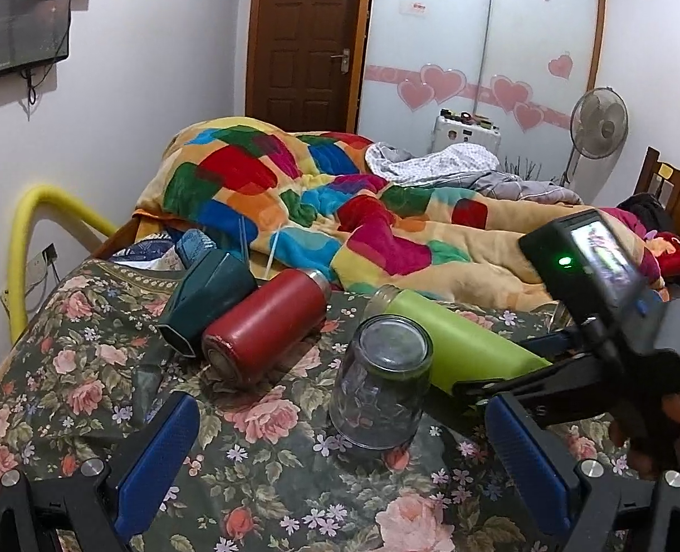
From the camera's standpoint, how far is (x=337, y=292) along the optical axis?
1.241ft

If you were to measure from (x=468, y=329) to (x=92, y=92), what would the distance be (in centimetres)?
156.3

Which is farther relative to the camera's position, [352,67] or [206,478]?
[352,67]

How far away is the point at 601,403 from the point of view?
126mm

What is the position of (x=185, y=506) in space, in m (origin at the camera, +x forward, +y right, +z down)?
(0.181, -0.109, 0.158)

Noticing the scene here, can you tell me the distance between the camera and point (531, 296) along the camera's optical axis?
552 mm

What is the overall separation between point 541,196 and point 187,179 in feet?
2.750

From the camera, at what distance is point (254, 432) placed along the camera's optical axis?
0.238 meters

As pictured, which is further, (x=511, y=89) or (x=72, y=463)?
(x=511, y=89)

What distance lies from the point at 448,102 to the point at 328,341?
6.648ft

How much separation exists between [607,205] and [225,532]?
2227 millimetres

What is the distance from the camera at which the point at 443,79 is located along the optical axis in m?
1.778

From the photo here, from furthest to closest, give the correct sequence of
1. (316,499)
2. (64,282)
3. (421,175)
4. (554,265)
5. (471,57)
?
(471,57), (421,175), (64,282), (316,499), (554,265)

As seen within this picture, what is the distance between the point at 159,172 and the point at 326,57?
213.4 cm

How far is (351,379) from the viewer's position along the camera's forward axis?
0.213 meters

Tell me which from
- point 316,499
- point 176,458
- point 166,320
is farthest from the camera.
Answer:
point 166,320

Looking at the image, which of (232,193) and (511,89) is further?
(511,89)

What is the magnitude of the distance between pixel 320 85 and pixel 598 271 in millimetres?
2754

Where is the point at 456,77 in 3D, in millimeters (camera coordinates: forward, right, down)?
(1756, 702, -1225)

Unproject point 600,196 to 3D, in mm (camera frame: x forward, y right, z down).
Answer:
(1608, 1586, -519)

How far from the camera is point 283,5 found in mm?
2049

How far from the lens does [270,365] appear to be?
26.5 cm

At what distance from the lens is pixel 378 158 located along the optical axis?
101.1cm
